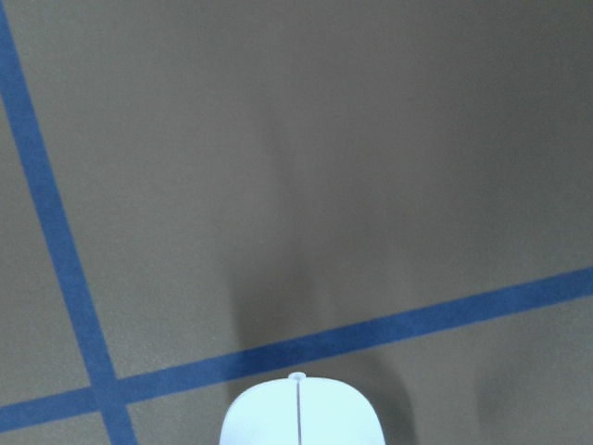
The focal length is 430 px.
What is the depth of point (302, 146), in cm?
16.0
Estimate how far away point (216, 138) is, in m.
0.161
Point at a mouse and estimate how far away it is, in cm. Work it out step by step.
Location: (295, 410)
Endpoints: (229, 408), (372, 408)
Apparent span = 372 - 229 = 143 px
Real span ≈ 4.8 cm
Distance = focal length * real span / apparent span = 430 * 4.8 / 143 = 14.4 cm
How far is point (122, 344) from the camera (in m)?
0.171
